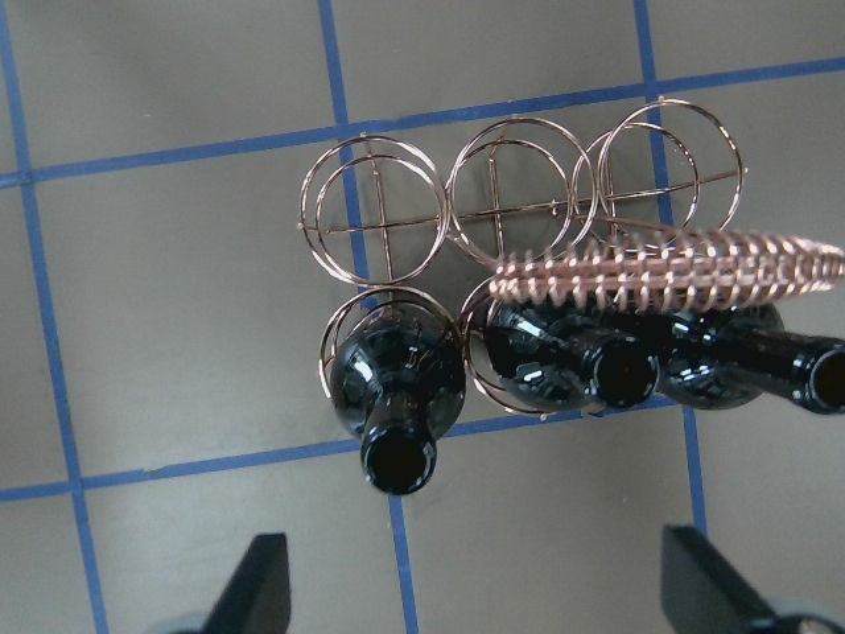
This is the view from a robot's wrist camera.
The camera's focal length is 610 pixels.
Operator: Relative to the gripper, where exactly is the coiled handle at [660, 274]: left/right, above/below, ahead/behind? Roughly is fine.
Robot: Right 5 centimetres; up 7 centimetres; back 0 centimetres.
